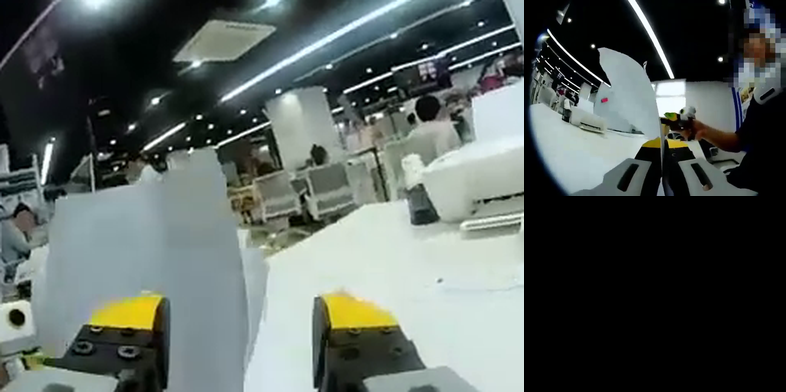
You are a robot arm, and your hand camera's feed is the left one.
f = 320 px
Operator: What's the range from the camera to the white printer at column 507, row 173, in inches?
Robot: Around 21.3 in.
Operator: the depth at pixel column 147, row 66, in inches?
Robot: I'd say 144.7 in.
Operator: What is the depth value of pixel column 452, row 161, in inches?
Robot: Close to 25.7 in.
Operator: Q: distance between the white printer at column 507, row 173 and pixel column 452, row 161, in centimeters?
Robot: Roughly 14.4 cm in a straight line.
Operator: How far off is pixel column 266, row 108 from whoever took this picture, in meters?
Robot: 5.498 m.
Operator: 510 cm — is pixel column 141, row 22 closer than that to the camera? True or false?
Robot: true
